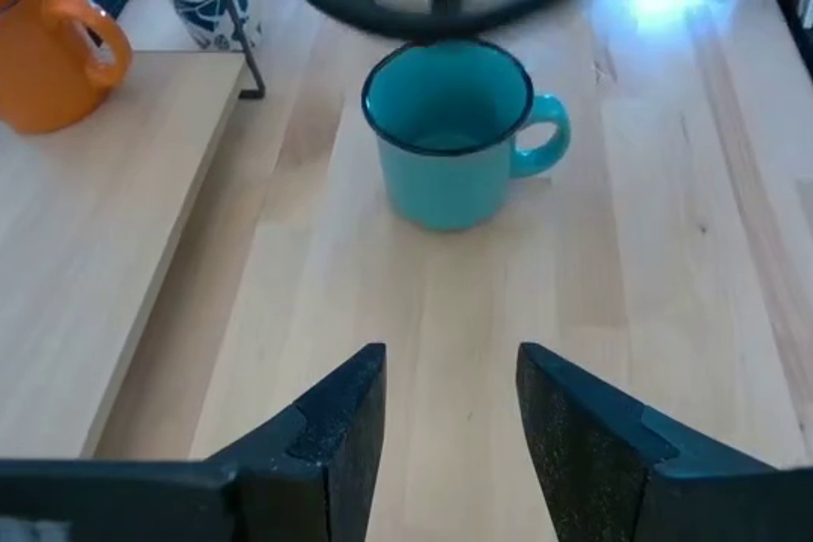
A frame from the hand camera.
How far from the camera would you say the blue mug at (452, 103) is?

382 mm

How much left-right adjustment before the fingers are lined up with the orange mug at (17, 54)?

291 mm left

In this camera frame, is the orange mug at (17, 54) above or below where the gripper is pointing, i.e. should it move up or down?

up

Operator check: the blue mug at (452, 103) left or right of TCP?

right

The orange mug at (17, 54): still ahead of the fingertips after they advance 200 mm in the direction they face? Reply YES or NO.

YES

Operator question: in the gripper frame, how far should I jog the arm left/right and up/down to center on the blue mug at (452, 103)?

26 mm right, 52 mm up

